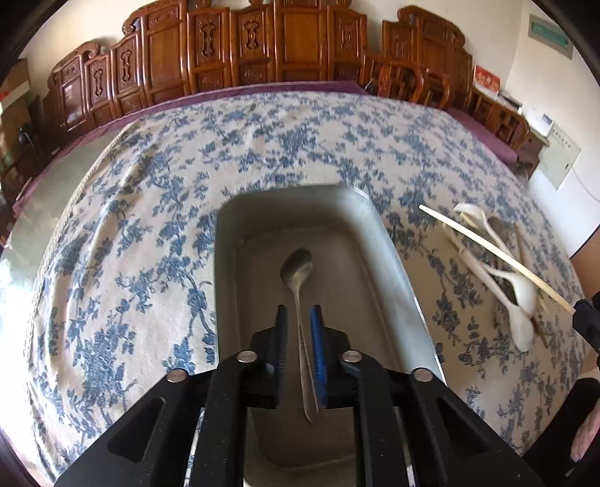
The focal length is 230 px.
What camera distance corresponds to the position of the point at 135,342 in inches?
6.07

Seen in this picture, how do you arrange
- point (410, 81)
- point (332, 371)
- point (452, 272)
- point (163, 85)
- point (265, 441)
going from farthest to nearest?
1. point (163, 85)
2. point (410, 81)
3. point (452, 272)
4. point (265, 441)
5. point (332, 371)

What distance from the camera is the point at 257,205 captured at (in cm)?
18.8

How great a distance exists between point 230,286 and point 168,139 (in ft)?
1.191

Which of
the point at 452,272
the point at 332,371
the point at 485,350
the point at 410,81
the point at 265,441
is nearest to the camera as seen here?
the point at 332,371

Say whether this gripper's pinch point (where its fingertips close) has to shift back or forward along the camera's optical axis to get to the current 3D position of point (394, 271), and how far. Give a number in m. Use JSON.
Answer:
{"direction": "forward", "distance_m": 0.022}

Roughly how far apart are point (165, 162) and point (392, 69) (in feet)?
3.067

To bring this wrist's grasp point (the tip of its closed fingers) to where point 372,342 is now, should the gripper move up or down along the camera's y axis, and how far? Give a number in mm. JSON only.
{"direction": "down", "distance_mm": 35}

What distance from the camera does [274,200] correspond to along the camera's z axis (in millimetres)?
188

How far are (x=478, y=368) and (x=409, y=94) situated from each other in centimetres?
90.9

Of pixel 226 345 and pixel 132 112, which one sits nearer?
pixel 226 345

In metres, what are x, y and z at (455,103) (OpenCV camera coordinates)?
(1.024, -1.000, 1.006)

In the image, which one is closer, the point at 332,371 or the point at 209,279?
the point at 332,371

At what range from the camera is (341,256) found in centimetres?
21.0

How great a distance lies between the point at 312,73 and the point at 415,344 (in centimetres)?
126.1

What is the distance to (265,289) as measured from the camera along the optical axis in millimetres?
190

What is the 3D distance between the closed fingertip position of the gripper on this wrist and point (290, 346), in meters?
0.049

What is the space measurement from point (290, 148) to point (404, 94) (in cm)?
71.2

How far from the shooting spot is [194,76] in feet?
2.688

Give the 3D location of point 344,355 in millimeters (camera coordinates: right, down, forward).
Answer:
(17, 38, 79)

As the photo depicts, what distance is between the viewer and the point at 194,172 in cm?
28.0

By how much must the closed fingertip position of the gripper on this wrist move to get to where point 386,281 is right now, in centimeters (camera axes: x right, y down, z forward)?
(6.7, -1.5, 3.7)

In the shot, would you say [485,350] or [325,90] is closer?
[485,350]

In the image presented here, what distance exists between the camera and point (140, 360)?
5.74 inches

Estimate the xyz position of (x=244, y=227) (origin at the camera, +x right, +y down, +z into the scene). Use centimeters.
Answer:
(-4.9, -2.4, 19.8)

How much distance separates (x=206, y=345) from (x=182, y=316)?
3.4 centimetres

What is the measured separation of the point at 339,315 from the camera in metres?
0.180
